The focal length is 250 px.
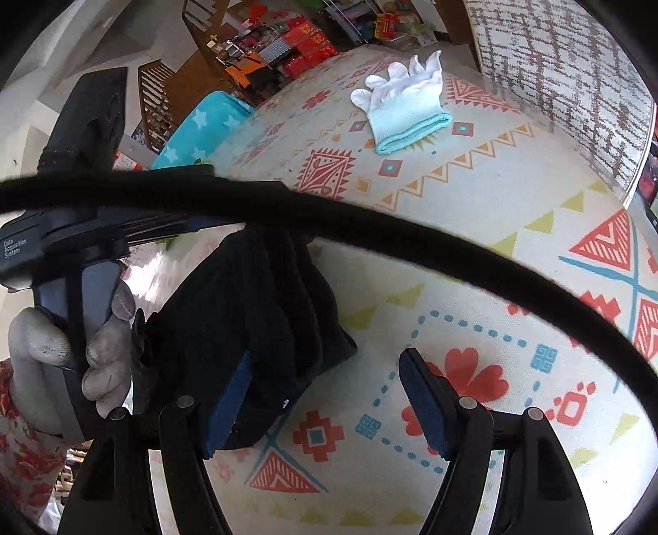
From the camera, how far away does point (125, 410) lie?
6.1 centimetres

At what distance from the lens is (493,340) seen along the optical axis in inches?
4.08

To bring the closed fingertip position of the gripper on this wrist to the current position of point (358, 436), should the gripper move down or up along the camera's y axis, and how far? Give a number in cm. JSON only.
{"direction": "down", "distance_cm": 5.1}

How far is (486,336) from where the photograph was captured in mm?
107

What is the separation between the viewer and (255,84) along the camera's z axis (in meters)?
1.806

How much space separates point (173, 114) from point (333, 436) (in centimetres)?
449.1

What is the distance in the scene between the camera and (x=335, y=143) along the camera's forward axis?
24.4cm

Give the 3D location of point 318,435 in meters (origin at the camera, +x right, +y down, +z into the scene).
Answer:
(-0.004, 0.096, 0.138)

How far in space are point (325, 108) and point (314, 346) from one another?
1.079 ft

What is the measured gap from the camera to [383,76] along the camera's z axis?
0.252 metres

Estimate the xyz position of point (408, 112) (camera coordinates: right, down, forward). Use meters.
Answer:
(0.076, -0.155, 0.181)

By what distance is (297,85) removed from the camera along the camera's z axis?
1.423 ft

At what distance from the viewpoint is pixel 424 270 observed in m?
0.140

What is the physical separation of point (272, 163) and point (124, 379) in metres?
0.303

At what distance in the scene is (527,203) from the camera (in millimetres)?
111

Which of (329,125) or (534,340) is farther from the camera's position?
(329,125)

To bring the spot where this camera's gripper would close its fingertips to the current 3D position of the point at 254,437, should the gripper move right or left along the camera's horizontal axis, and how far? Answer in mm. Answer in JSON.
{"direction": "left", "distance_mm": 53}

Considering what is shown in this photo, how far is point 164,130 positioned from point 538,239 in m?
4.151

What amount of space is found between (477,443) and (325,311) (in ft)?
0.351

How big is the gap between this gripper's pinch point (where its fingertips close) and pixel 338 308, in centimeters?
4.3

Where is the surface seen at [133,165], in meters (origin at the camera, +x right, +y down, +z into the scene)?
(-2.014, -1.238, 1.859)

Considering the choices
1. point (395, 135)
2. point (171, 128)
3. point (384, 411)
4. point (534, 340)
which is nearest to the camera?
point (534, 340)

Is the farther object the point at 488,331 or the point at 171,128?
the point at 171,128

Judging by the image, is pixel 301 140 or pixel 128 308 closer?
pixel 128 308

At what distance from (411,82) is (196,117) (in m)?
0.654

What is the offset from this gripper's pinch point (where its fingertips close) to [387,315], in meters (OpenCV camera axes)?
(0.036, -0.018, 0.015)

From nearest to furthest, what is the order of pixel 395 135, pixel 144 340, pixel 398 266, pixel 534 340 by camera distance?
pixel 534 340 < pixel 398 266 < pixel 395 135 < pixel 144 340
